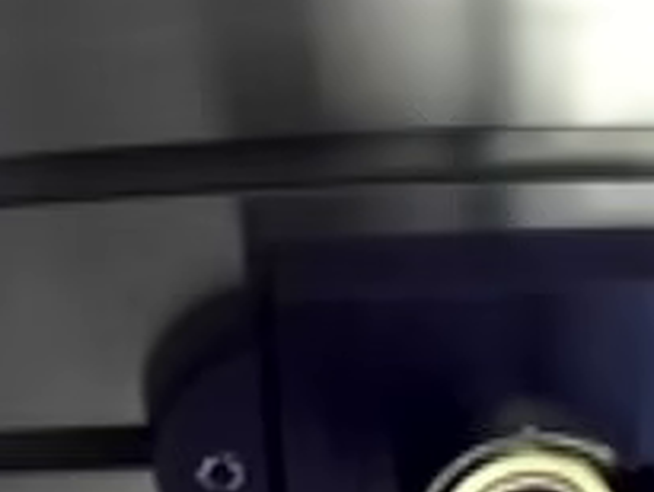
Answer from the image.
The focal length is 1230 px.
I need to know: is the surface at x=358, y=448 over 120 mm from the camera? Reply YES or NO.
YES.
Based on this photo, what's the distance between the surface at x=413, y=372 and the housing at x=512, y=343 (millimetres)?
Roughly 15 mm.
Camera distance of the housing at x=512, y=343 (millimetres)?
Roughly 180 mm.
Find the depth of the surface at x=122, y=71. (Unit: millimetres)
Roughly 189 mm.
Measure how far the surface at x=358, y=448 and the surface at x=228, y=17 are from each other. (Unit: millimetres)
Roughly 69 mm.
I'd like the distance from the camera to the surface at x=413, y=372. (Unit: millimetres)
Roughly 181 mm.
